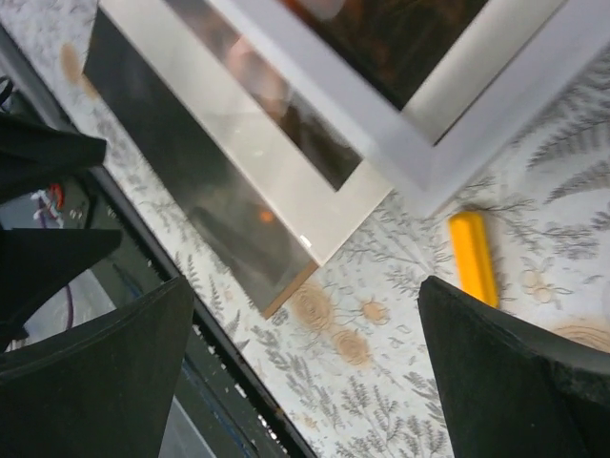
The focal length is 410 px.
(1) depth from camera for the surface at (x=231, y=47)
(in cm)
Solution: approx. 28.5 cm
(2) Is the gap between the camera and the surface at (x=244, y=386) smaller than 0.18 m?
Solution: no
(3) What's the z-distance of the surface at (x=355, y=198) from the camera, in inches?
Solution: approx. 10.1 in
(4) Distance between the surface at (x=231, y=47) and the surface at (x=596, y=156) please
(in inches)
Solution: approx. 9.0 in
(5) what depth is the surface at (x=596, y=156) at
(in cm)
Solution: approx. 17.7 cm
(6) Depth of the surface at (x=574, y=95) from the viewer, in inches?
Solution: approx. 7.0 in
